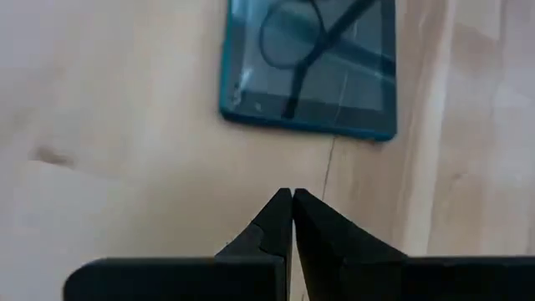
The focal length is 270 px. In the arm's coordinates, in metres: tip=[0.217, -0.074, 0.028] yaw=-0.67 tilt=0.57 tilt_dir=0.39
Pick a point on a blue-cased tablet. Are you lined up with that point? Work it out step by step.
Blue-cased tablet: at (309, 75)
Going straight down, the gripper lands at: (267, 198)
Error right in the picture ~ 0.025 m
Error up in the picture ~ 0.071 m
Picture right, in the arm's axes = (cos(yaw), sin(yaw)) = (cos(-0.67), sin(-0.67)) = (0.784, -0.621)
Picture up, in the arm's axes = (-sin(yaw), cos(yaw)) = (0.621, 0.784)
Move = error right * picture right + error up * picture up = 0.025 * (0.784, -0.621) + 0.071 * (0.621, 0.784) = (0.064, 0.040) m
Goal = tip + move = (0.217, -0.074) + (0.064, 0.040) = (0.281, -0.034) m
Length of the move = sqrt(0.064**2 + 0.040**2) = 0.075 m
Lined up (within 0.02 m)? 0.075 >= 0.02, so no
